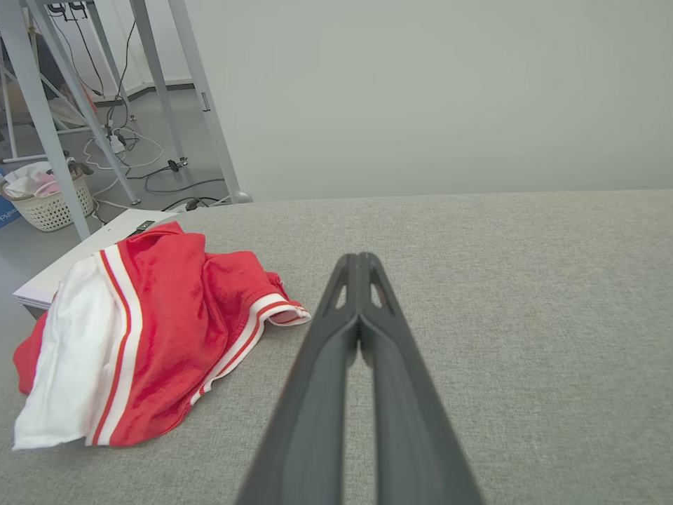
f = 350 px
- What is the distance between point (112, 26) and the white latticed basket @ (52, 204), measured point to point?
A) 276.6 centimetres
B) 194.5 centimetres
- B
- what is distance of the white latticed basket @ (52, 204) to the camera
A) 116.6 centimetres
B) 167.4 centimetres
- A
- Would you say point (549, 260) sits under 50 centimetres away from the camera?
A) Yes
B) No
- A
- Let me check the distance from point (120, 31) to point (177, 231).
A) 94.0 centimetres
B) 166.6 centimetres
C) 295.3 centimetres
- C
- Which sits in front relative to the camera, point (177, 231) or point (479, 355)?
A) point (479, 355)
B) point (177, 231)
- A
